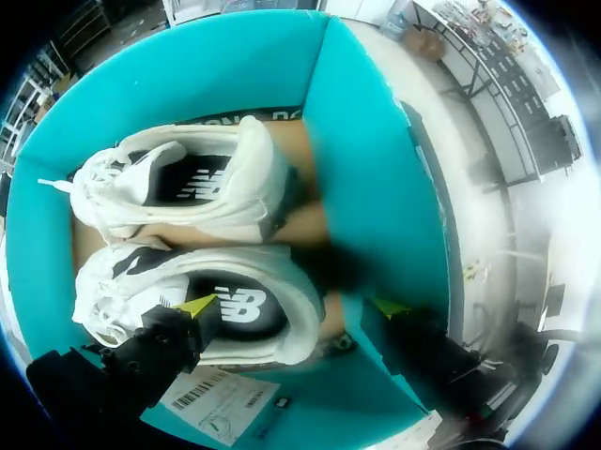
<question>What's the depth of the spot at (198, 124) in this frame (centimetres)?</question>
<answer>Roughly 19.1 cm</answer>
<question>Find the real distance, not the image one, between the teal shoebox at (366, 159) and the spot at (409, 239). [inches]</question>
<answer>Roughly 2.1 in</answer>
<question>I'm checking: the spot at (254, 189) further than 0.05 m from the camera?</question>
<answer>Yes</answer>
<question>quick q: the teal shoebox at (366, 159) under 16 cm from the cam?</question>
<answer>Yes</answer>
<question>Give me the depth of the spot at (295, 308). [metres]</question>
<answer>Roughly 0.106 m</answer>
